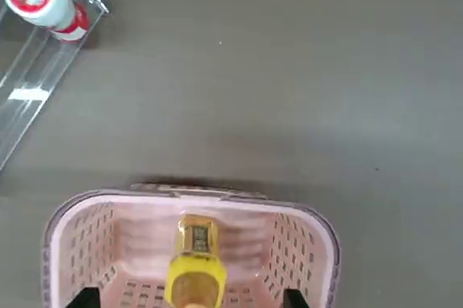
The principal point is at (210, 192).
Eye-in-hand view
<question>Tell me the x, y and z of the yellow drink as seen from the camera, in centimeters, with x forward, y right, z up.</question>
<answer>(31.1, -1.4, -7.6)</answer>
